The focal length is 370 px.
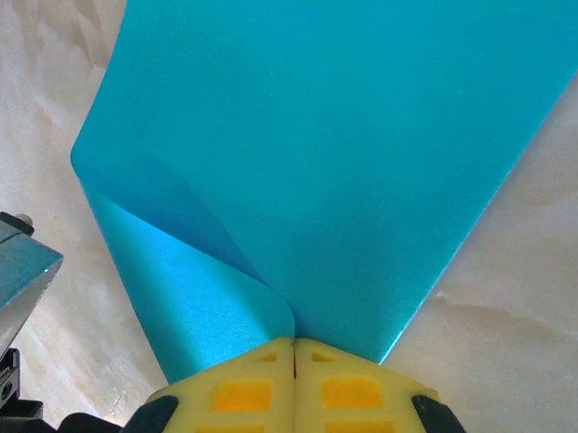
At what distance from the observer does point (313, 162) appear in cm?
7.6

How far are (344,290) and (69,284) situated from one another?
0.13 meters

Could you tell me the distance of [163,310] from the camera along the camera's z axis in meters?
0.11

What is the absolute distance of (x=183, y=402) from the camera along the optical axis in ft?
0.20

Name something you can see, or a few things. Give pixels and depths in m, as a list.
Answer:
- paper (346, 150): 0.072 m

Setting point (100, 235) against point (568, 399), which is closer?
point (568, 399)

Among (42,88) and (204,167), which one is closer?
(204,167)

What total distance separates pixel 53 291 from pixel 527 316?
0.18 m

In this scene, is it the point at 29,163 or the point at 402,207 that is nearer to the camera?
the point at 402,207

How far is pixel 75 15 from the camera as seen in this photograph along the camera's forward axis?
108 mm

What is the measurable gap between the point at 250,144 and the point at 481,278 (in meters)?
0.05

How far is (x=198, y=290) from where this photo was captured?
0.10m

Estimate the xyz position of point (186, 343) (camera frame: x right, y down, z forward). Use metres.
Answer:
(-0.031, 0.039, 0.111)

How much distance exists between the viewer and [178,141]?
0.09m

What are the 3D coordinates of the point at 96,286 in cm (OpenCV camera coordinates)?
(-7.4, 2.7, 14.0)

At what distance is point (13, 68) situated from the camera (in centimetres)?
13.4

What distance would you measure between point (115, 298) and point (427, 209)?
0.12m

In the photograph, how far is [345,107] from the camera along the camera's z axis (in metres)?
0.07
